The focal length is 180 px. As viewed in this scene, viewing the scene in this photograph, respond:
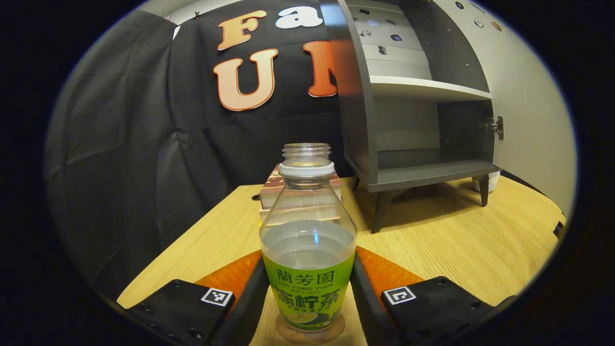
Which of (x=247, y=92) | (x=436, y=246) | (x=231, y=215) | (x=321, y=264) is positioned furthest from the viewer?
(x=247, y=92)

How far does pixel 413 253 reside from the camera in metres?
0.268

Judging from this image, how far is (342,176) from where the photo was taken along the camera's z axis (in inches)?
29.46

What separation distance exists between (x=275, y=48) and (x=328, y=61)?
0.245 metres

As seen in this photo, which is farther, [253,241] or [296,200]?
[253,241]

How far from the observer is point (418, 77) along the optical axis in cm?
47.1

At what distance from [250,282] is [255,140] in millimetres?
710

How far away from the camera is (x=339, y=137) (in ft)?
2.275

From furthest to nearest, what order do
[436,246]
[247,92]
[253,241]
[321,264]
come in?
[247,92]
[253,241]
[436,246]
[321,264]

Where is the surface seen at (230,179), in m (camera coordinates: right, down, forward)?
(-0.379, 0.041, 0.816)

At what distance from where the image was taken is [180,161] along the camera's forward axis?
0.693 metres

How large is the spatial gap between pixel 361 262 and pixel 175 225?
0.830m

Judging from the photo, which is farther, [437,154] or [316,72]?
[316,72]

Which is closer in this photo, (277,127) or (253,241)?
(253,241)

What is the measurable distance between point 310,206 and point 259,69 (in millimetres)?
760

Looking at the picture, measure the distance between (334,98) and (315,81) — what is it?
11.2 centimetres

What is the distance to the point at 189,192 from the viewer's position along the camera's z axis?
72.4cm

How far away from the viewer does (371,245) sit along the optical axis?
32.4 cm

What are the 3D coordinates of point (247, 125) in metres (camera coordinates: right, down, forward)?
(-0.258, -0.231, 0.709)

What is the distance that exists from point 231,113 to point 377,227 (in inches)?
29.12

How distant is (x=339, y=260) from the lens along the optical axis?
9.6cm

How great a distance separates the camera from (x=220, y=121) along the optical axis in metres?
0.714

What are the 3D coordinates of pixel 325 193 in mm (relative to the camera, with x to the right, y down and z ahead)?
(11, 14, 110)
